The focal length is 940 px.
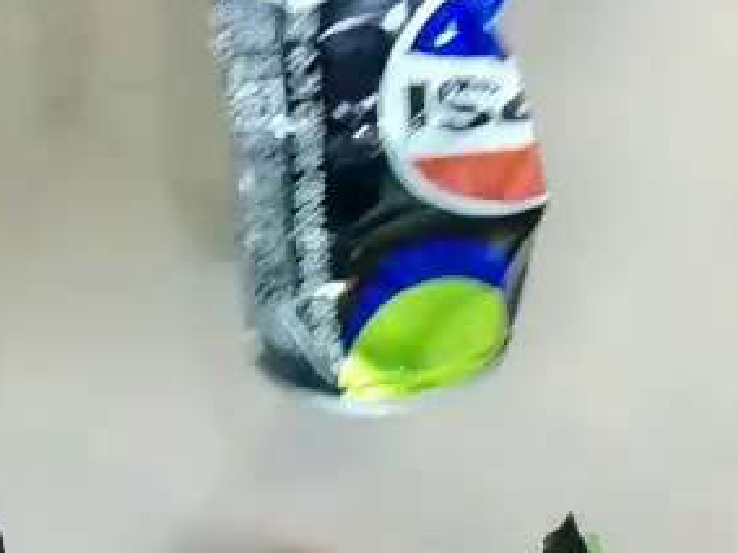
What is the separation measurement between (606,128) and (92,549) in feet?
0.525

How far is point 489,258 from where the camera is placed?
0.155 metres

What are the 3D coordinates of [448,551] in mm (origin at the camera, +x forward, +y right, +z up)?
(253, 23, -75)

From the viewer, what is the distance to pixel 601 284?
220 mm

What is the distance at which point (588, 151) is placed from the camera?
20.1cm

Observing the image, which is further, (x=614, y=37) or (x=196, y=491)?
(x=196, y=491)

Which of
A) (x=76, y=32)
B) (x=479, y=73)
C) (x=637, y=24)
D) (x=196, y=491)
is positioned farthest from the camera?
(x=196, y=491)

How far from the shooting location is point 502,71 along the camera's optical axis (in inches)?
5.47

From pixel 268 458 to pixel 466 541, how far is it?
0.218ft

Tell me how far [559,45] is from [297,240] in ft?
0.255

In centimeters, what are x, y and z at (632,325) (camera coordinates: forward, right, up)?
(22.8, 6.6, -1.2)

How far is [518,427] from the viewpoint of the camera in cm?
23.6

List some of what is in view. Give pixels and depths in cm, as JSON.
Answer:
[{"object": "can", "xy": [383, 71], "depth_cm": 13.4}]

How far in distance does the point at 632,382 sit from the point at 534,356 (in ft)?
0.105

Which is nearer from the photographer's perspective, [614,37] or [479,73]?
[479,73]

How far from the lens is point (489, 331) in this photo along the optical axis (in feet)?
0.528

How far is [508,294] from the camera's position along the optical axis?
16.1cm

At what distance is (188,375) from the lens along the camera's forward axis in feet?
0.676
